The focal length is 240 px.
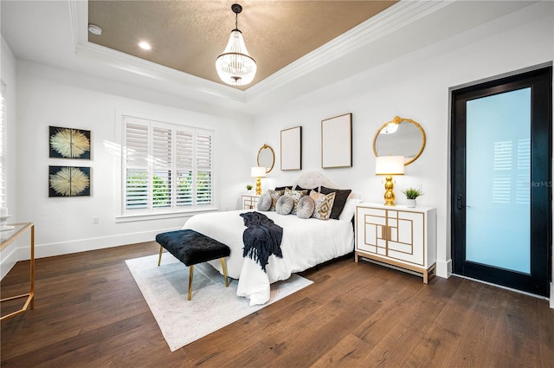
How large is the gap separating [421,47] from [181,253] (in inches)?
144

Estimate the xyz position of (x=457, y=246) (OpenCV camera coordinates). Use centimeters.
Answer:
(225, 78, 297)

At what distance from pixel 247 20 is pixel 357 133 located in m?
2.30

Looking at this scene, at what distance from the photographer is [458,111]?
9.74 ft

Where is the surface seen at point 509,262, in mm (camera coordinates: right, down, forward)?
(2549, 864, 2613)

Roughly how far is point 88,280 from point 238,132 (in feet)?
13.4

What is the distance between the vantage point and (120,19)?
2.79 m

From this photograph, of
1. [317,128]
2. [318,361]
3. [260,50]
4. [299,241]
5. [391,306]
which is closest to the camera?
[318,361]

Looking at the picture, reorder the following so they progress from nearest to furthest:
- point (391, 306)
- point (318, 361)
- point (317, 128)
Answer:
point (318, 361), point (391, 306), point (317, 128)

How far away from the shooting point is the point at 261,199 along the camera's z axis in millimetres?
4348

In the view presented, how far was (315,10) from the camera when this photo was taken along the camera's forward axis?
2.63 m

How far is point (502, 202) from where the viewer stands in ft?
8.71

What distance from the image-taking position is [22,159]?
3.39m

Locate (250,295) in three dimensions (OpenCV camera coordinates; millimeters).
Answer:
(-253, 1069, 2281)

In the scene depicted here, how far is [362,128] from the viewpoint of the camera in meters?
3.87

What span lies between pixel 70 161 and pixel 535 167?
6.02 metres

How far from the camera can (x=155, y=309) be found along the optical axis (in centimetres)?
215

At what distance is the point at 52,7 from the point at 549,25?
488 cm

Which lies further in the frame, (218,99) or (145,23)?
(218,99)

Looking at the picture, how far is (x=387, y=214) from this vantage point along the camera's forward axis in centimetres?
307

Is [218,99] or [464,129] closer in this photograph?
[464,129]

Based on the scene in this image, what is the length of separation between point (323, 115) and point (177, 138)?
294 cm

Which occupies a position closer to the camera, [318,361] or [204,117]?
[318,361]
